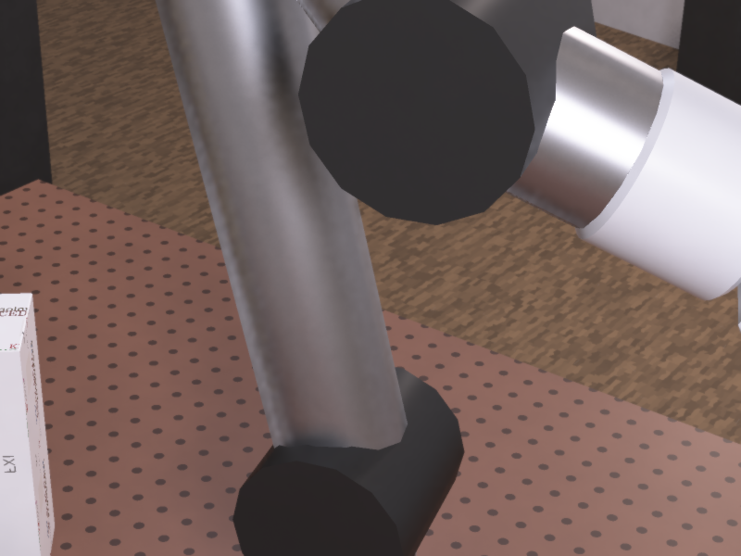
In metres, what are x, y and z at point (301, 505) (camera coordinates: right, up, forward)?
(-0.032, -0.107, 0.733)

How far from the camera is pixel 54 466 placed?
1051 mm

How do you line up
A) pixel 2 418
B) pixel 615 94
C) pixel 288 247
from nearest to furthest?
pixel 615 94 → pixel 288 247 → pixel 2 418

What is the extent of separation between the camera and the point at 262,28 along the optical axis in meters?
0.654

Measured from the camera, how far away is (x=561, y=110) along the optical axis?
21.96 inches

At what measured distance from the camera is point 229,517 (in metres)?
1.005

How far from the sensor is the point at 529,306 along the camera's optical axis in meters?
2.547

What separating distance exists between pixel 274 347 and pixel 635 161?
0.220 metres

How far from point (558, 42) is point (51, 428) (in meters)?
0.631

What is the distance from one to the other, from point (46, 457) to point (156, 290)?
1.063ft

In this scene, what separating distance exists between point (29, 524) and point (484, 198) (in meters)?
0.464

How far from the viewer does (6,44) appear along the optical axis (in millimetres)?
2573

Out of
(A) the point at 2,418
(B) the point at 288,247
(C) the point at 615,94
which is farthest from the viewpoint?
(A) the point at 2,418

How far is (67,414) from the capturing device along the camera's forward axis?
1.106m

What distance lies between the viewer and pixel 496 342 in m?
2.443

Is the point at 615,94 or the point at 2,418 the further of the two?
the point at 2,418

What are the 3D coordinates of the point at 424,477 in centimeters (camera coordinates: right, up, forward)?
(2.6, -9.6, 75.2)

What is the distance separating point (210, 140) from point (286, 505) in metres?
0.179

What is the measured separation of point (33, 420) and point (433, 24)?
46.6 centimetres

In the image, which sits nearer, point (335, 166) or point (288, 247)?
point (335, 166)

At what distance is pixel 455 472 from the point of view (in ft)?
2.616

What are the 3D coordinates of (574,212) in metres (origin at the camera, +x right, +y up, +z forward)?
(0.076, 0.024, 0.580)
